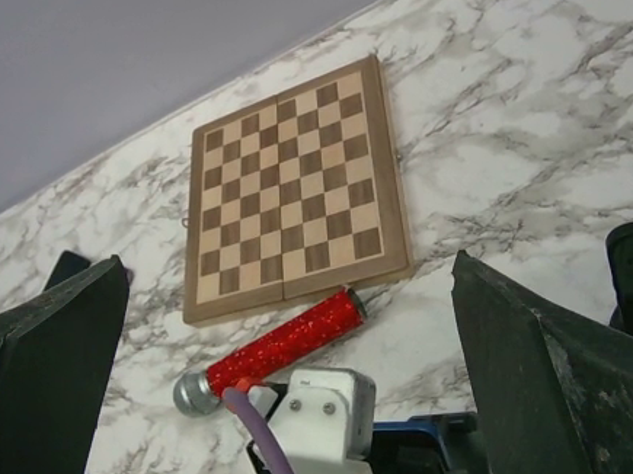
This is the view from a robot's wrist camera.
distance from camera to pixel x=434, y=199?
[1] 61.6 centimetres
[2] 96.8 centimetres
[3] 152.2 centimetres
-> [1]
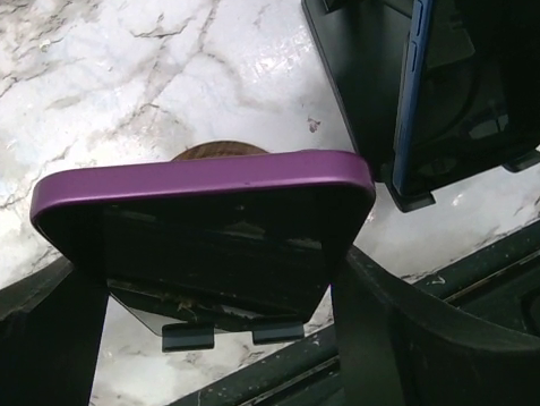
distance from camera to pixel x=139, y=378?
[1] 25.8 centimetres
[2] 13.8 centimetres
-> [1]
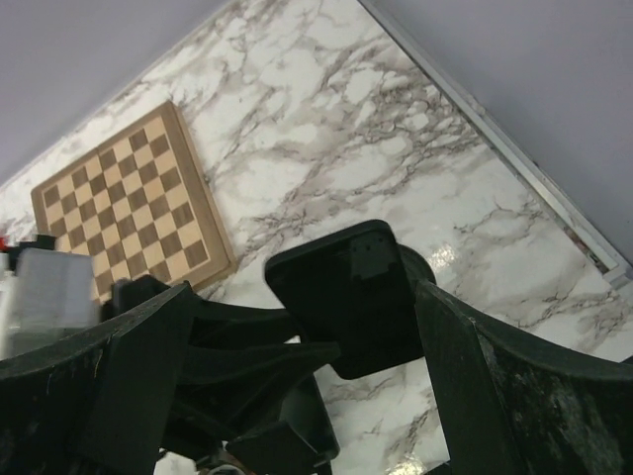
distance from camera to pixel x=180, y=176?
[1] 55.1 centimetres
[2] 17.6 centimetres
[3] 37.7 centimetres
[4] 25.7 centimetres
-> [1]
